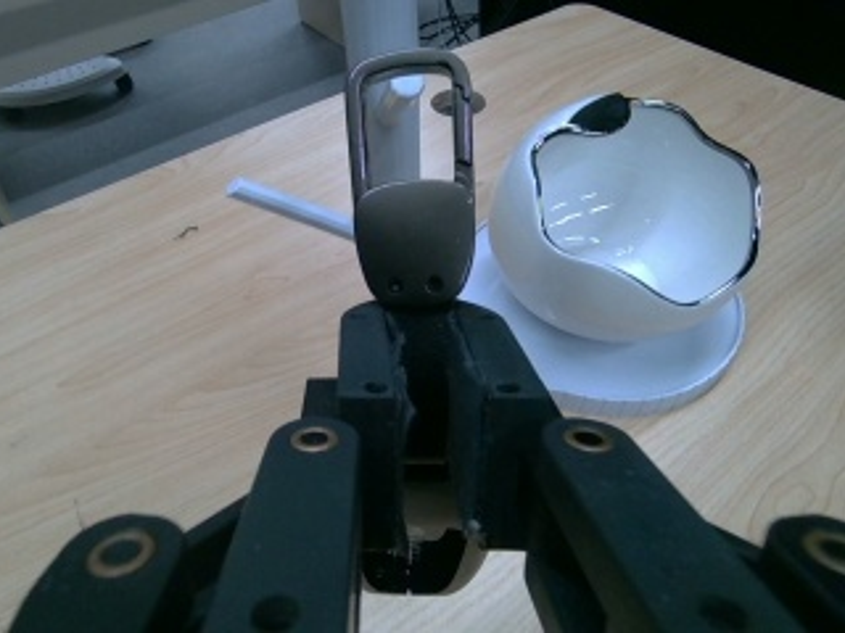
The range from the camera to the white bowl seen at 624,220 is 34.7 cm.
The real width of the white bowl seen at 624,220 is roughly 13.4 cm.
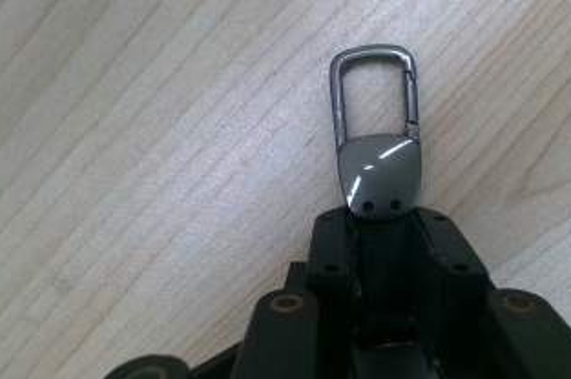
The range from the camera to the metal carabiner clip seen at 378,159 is 8.4 cm.
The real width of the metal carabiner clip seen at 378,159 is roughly 2.1 cm.
